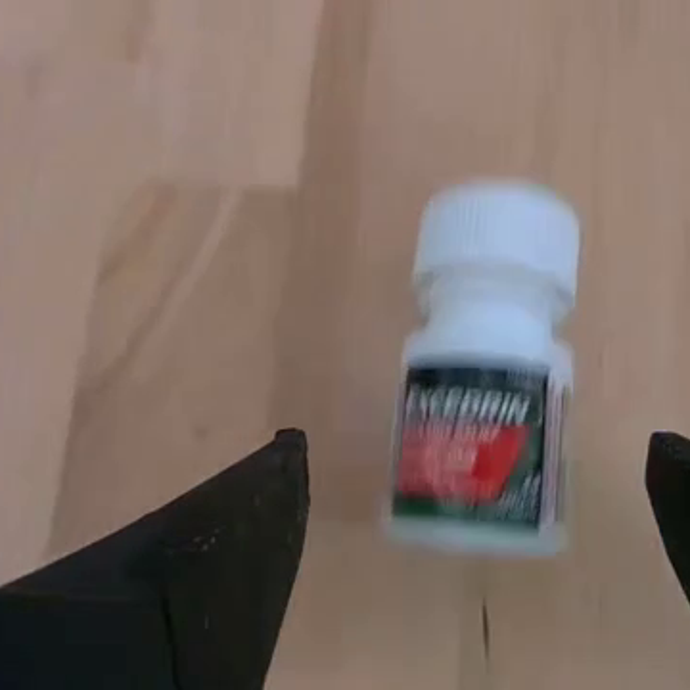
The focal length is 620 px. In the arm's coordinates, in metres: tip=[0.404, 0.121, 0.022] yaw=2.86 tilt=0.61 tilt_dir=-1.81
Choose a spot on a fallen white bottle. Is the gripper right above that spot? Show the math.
Fallen white bottle: at (483, 368)
Spot straight below the gripper: (489, 453)
Error right in the image ≈ -0.001 m
Error up in the image ≈ 0.013 m
Image right, in the arm's axes = (cos(yaw), sin(yaw)) = (cos(2.86), sin(2.86)) = (-0.961, 0.278)
Image up, in the arm's axes = (-sin(yaw), cos(yaw)) = (-0.278, -0.961)
Move = error right × image right + error up × image up = -0.001 × (-0.961, 0.278) + 0.013 × (-0.278, -0.961) = (-0.003, -0.013) m
Target = tip + move = (0.404, 0.121) + (-0.003, -0.013) = (0.401, 0.108) m
Length of the move = √((-0.003)² + (-0.013)²) = 0.013 m
Lined up (within 0.02 m)? 0.013 < 0.02, so yes
